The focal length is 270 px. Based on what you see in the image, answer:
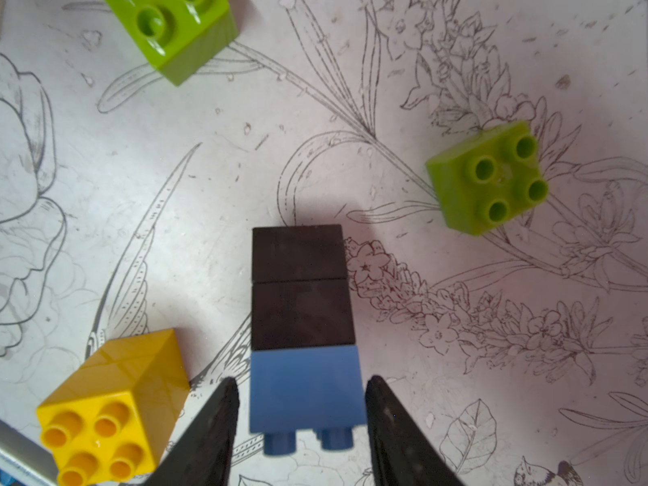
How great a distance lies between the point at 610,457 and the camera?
0.590 feet

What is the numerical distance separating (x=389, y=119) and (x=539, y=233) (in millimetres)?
90

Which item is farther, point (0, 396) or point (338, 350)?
point (0, 396)

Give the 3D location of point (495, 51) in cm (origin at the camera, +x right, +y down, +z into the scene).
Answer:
(7.1, -7.4, 11.8)

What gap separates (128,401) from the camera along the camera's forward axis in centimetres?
8.7

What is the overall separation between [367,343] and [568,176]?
0.12m

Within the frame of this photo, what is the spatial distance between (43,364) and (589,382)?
0.920 feet

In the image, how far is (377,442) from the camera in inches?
3.47

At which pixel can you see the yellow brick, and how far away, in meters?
(109, 412), 0.084 meters

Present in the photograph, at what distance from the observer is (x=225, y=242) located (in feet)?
0.39

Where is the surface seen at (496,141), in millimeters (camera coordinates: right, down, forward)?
(63, -35, 105)

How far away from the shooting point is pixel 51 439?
0.272ft

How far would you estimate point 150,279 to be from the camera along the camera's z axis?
0.12m

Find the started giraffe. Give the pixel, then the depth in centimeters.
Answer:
(300, 289), 8.8 centimeters

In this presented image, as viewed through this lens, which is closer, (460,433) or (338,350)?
(338,350)

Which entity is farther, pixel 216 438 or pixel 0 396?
pixel 0 396

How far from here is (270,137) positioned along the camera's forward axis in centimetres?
11.2

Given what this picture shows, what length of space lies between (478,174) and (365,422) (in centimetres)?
9.0

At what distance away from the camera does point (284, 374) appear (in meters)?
0.08
